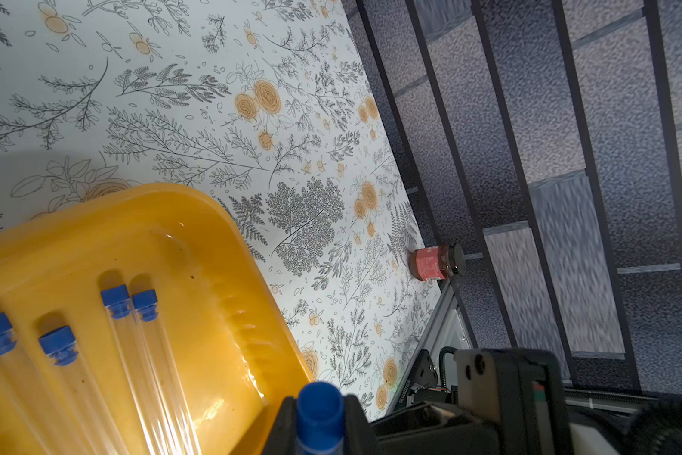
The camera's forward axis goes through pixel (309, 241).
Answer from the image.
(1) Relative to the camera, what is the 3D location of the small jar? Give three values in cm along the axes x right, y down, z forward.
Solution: [21.2, 3.0, 50.0]
